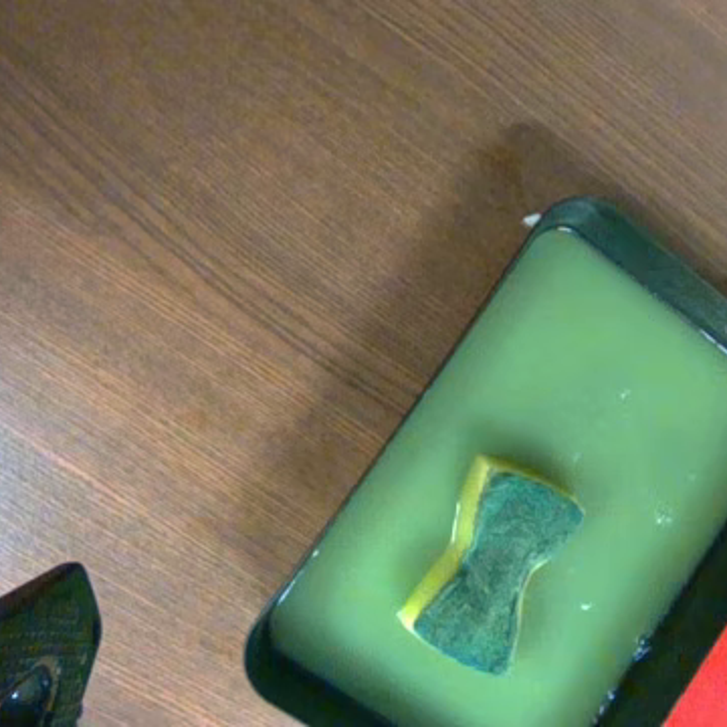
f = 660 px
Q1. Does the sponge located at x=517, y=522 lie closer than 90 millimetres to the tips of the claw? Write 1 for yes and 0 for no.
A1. 0

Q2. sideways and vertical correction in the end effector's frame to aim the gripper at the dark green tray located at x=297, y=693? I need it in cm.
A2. 5.9 centimetres to the left / 20.2 centimetres down

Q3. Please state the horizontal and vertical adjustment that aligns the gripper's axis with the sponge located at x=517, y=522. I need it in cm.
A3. 4.5 centimetres to the right / 13.4 centimetres down

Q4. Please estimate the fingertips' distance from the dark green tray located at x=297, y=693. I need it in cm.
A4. 25.1 centimetres

